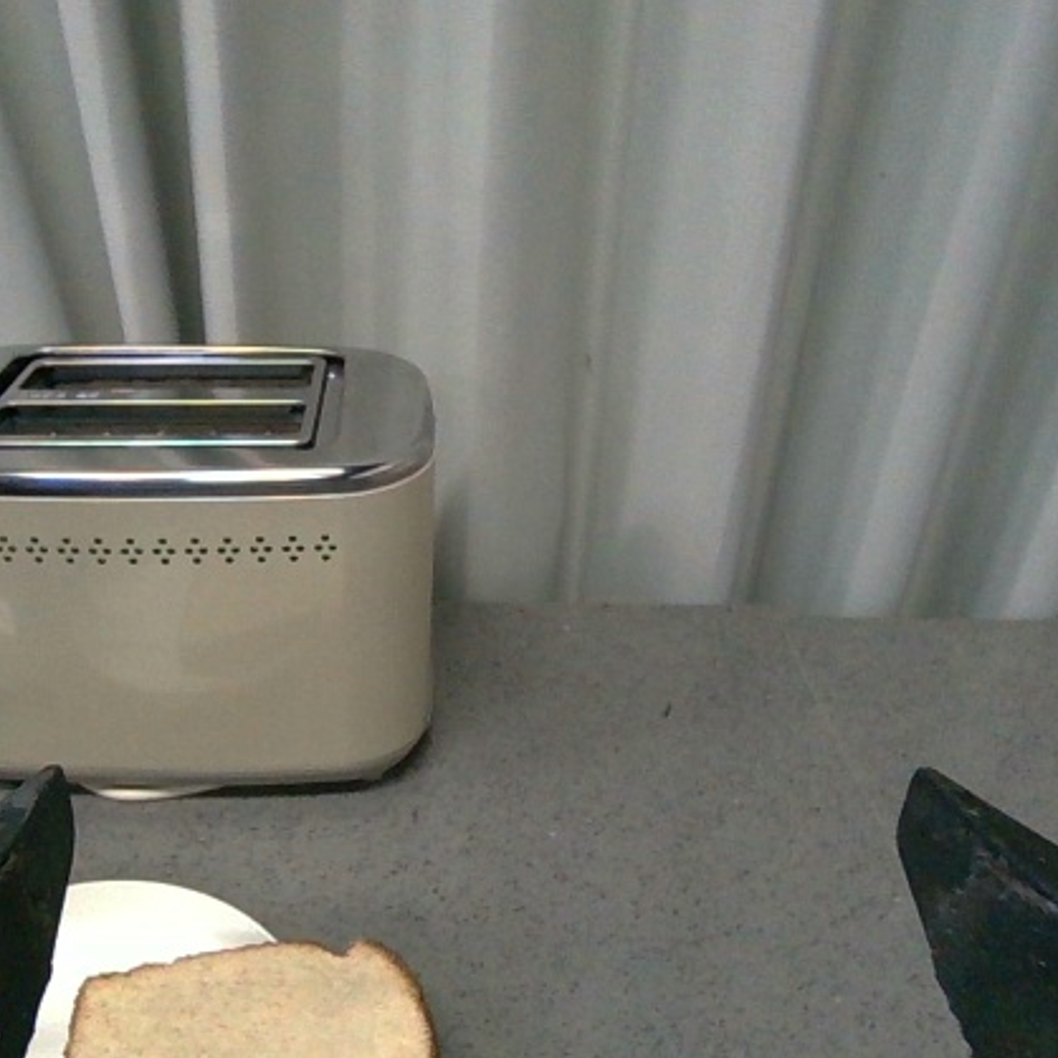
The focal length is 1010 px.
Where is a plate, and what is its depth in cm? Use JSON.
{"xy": [120, 925], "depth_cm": 42.1}
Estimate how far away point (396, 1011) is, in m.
0.35
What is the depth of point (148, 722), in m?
0.47
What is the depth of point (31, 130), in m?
0.54
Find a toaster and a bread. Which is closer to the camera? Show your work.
Toaster: pixel (160, 550), depth ≈ 41.6 cm
Bread: pixel (261, 1051), depth ≈ 35.1 cm
Compare the depths: 35.1 < 41.6
Answer: bread
